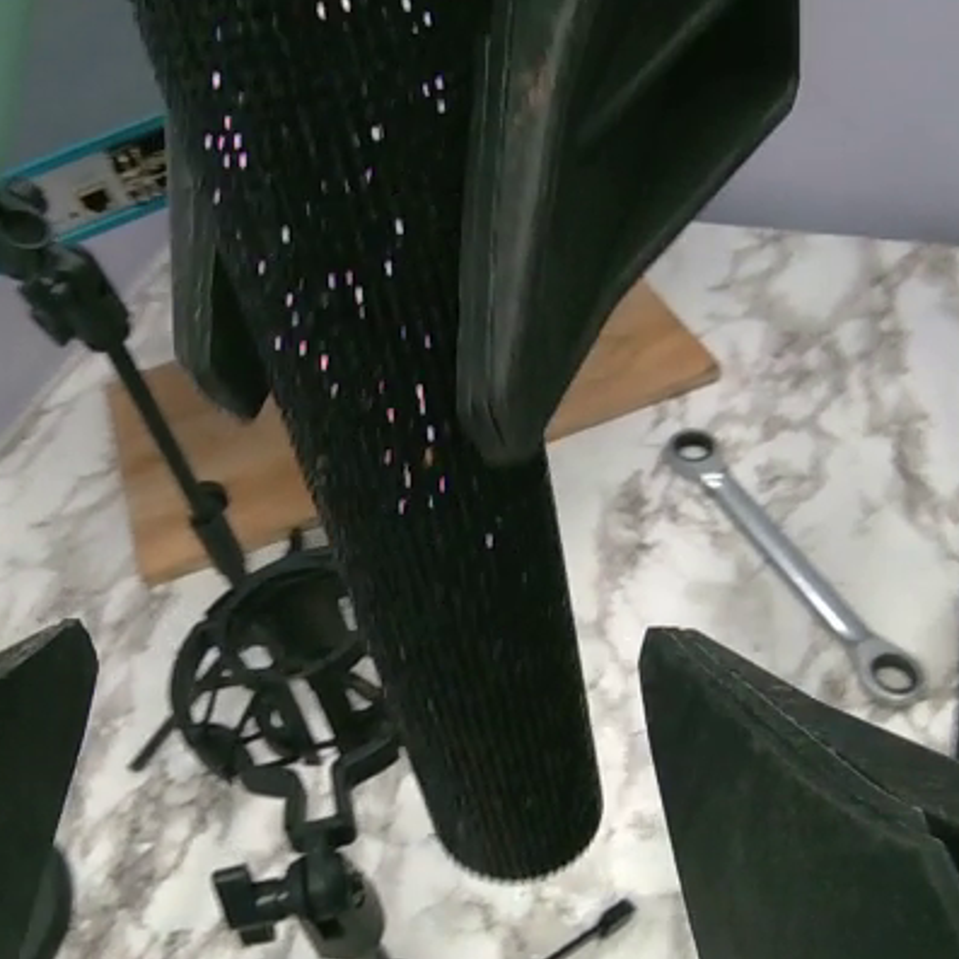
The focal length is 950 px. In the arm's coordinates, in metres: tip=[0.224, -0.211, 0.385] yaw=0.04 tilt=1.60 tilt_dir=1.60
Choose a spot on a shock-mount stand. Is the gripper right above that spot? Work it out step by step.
Shock-mount stand: at (274, 638)
Spot straight below the gripper: (398, 730)
Offset right in the picture ~ -0.061 m
Offset up in the picture ~ 0.099 m
Picture right, in the arm's axes = (cos(yaw), sin(yaw)) = (cos(0.04), sin(0.04)) = (0.999, 0.040)
Picture up, in the arm's axes = (-sin(yaw), cos(yaw)) = (-0.040, 0.999)
Move = offset right * picture right + offset up * picture up = -0.061 * (0.999, 0.040) + 0.099 * (-0.040, 0.999) = (-0.065, 0.096) m
New position = tip + move = (0.224, -0.211) + (-0.065, 0.096) = (0.159, -0.115) m
Distance to move = sqrt((-0.065)**2 + 0.096**2) = 0.116 m
Lined up (within 0.02 m)? 0.116 >= 0.02, so no
